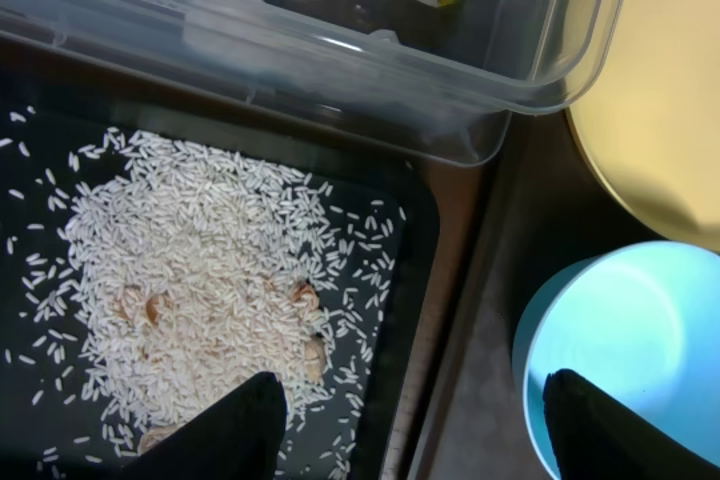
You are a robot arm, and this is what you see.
Question: depth from camera for the light-blue bowl near (650, 319)
No need to be exact.
Answer: 23 centimetres

Question: how far sideways is the light-blue bowl near (650, 319) from the tool tip
No need to be exact.
Answer: right 13 centimetres

Question: Find the gripper displacement, left-right and up-down in the camera view, that aligns it with the black tray near (24, 428). No need to be exact.
Answer: left 17 centimetres, down 9 centimetres

Question: Is the black tray near (24, 428) beyond where the jaws end up after a 4.9 centimetres advance along their pointing direction?
Answer: yep

